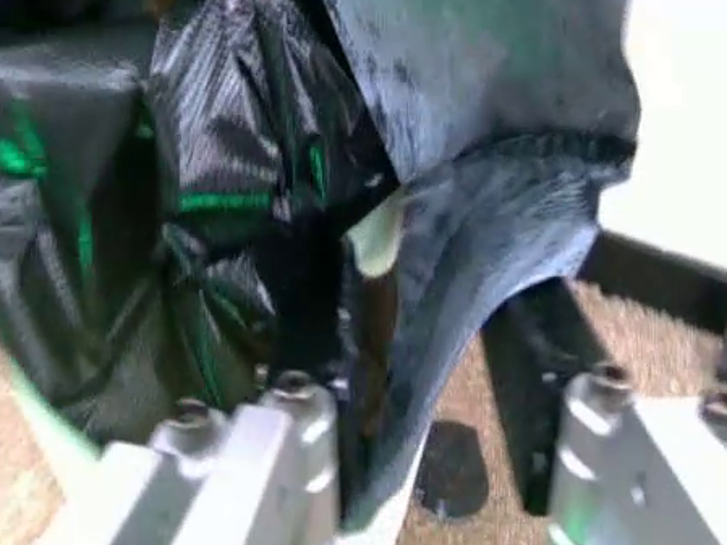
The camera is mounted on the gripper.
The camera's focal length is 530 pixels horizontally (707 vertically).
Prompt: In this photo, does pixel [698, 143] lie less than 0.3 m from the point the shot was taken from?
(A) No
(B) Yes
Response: A

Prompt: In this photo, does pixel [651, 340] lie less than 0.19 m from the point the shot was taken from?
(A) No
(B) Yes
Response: A

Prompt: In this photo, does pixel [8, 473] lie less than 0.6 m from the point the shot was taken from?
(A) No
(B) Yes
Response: B

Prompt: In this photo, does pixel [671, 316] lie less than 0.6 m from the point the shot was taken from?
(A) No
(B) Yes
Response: B

